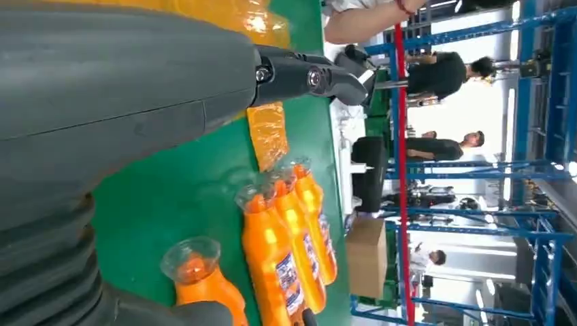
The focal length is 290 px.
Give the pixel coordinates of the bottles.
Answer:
(286,250)

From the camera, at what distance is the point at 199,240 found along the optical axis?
361 mm

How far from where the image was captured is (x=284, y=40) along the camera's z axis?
2.000ft

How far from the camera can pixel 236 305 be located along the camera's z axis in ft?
1.193
